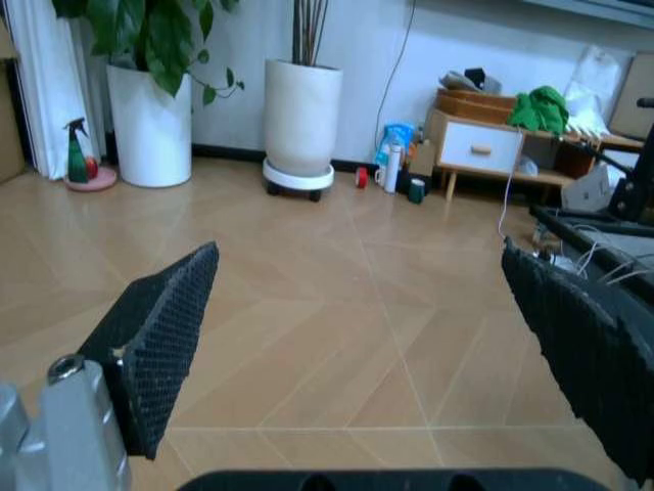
Question: pixel (254, 49) vs pixel (72, 180), which is further away
Answer: pixel (254, 49)

Question: Estimate how far from the lens pixel (617, 40) is. In m, please. No need to be exact. Just the number.
Answer: 2.1

Question: Is pixel (400, 287) nearer than 2 metres to the camera or not?
Answer: Yes.

Question: What is the direct line distance between pixel (118, 130) and pixel (617, 40)? In m, please. No need to be exact. Just the number.
Answer: 3.0

Question: Guess how far pixel (332, 243) is from the lens. In m, please. No need to be exact. Just the number.
Answer: 1.4

Question: Please compute the straight-line distance between pixel (400, 287) and pixel (72, 180). In m, please. No need to be exact. Just the number.
Answer: 1.5

Question: Does pixel (567, 254) lie beyond 0.79 metres of the camera?
Answer: Yes.

Question: From this vantage point, how far off is pixel (118, 130)? In m, please. No need to be exact. Just the number.
Answer: 1.5

